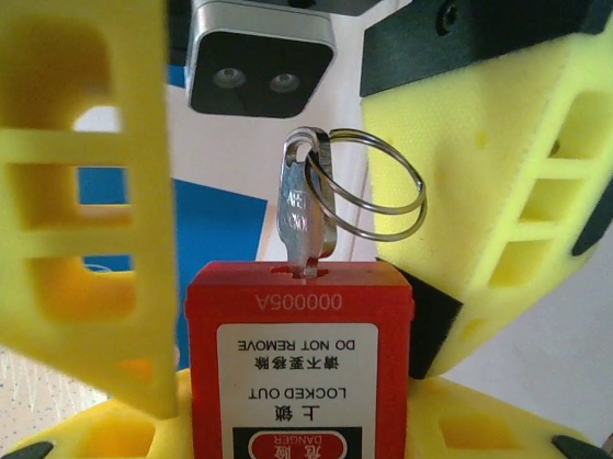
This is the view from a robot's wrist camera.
Question: Tell me the distance between the camera and the spot at (201, 157). I need it in m. Answer in JSON.
Answer: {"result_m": 0.580}

Question: Tell me the distance between the camera and the spot at (269, 92). I need it in m. Answer in JSON.
Answer: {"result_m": 0.149}

Question: Tell me the distance between the camera and the spot at (180, 210). I need it in m. Answer in JSON.
Answer: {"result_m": 0.569}

Question: Tell me the distance between the camera and the spot at (321, 244). I need it in m. Answer in JSON.
Answer: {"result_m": 0.076}

Question: Tell me the distance between the camera and the spot at (438, 432). I need it in m. Answer in JSON.
Answer: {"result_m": 0.066}

